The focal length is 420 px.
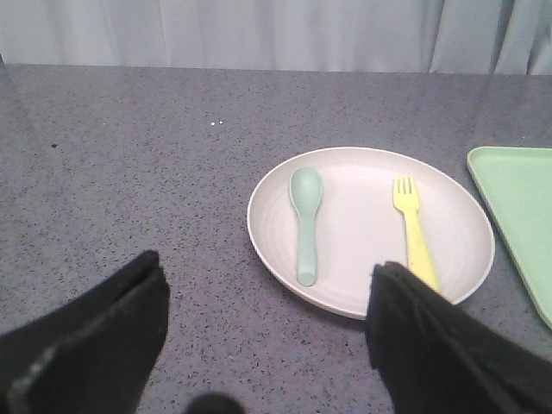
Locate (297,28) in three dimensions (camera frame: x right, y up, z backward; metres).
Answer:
(0.034, 0.255, -0.681)

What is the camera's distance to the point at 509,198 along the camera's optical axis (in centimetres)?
46.0

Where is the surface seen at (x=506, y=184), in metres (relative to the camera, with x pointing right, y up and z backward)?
(0.258, 0.004, -0.479)

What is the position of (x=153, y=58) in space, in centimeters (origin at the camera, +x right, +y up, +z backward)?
(-20.9, 22.1, -72.4)

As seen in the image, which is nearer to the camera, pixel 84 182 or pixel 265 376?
pixel 265 376

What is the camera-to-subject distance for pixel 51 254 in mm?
402

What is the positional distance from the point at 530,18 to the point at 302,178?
0.485 metres

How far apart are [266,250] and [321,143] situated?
214 millimetres

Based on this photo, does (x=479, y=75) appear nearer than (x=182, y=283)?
No

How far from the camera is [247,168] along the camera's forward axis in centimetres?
50.9

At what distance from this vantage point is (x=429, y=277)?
366 millimetres

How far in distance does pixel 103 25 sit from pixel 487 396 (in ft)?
2.496

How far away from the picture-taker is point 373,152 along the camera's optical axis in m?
0.485

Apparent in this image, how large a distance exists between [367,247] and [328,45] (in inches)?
16.11

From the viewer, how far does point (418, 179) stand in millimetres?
464

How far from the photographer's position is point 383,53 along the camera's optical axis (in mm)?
702

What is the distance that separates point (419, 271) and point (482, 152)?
0.223m

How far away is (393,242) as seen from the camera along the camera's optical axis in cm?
41.4

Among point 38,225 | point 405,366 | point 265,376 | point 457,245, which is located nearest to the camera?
point 405,366

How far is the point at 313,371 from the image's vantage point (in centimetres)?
31.3

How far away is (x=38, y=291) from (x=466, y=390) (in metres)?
0.385

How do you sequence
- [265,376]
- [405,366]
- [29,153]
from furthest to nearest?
[29,153] > [265,376] > [405,366]
